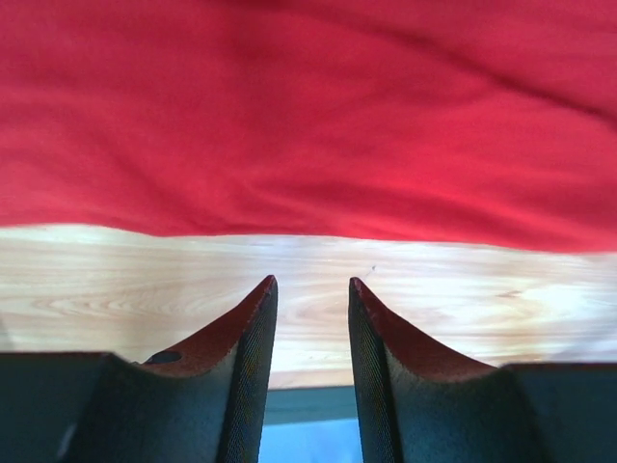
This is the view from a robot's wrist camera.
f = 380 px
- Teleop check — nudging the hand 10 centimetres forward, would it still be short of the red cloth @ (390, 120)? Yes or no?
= no
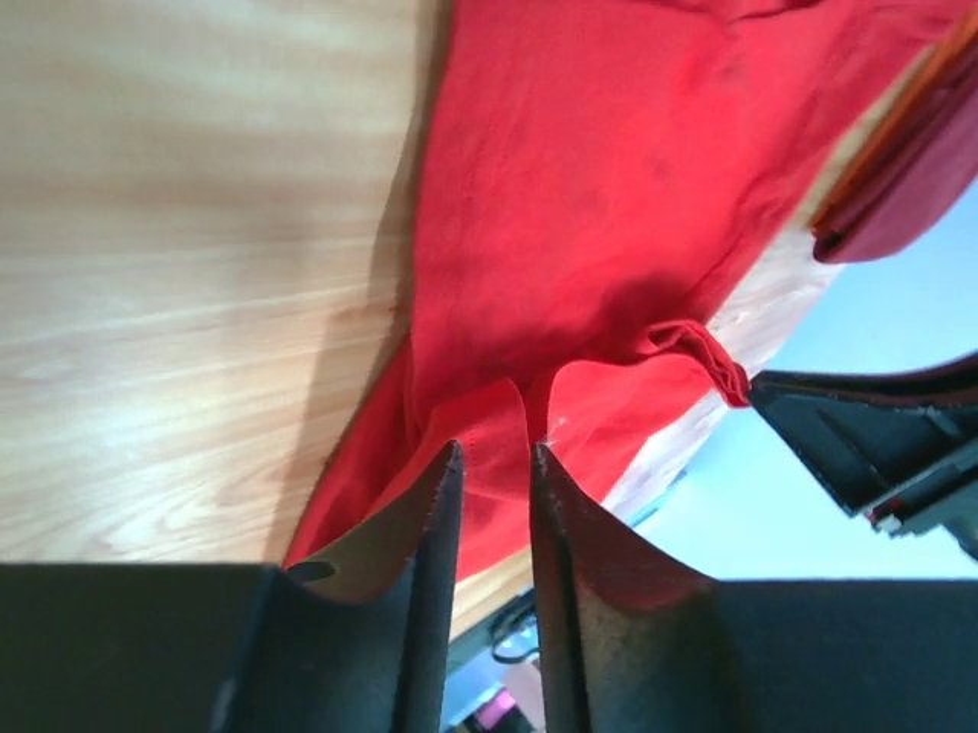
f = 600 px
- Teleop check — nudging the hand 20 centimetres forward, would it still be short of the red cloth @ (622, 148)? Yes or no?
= no
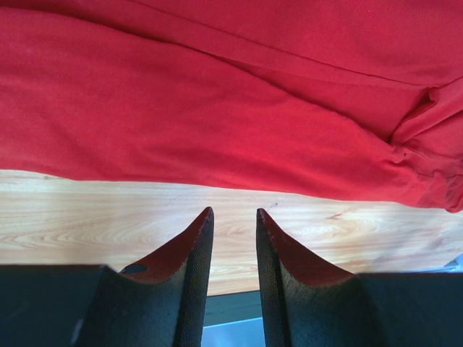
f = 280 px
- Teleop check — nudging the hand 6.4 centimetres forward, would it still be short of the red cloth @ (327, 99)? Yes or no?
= yes
